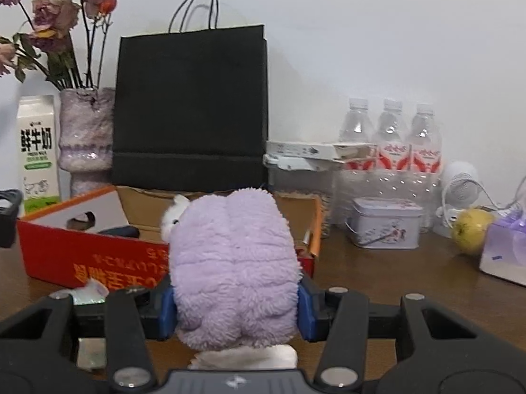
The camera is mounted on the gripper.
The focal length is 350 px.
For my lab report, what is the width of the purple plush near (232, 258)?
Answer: ~0.045 meters
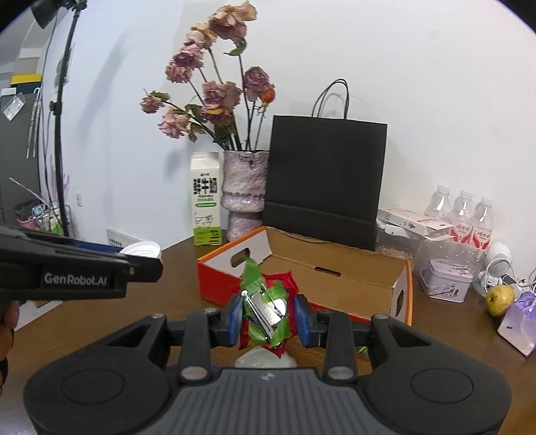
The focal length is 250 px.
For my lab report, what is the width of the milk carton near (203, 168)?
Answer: ~0.070 meters
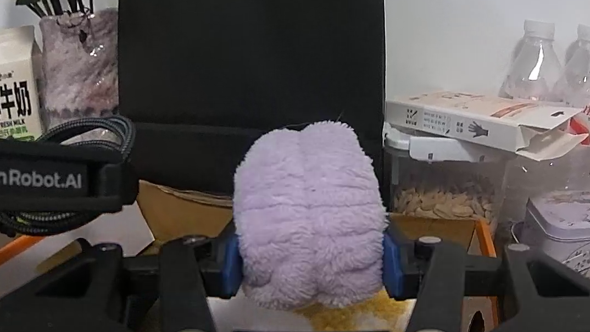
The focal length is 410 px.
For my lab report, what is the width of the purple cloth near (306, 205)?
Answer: ~0.045 meters
